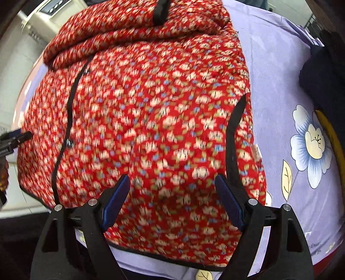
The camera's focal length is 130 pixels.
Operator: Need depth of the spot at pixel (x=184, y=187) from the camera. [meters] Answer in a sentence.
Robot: The estimated depth of the spot at pixel (x=184, y=187) from the camera is 0.120 m.
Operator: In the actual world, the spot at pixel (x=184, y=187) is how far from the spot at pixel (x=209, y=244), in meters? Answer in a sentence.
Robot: The straight-line distance between the spot at pixel (x=184, y=187) and the spot at pixel (x=209, y=244) is 0.077 m.
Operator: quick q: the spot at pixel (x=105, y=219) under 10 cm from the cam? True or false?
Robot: true
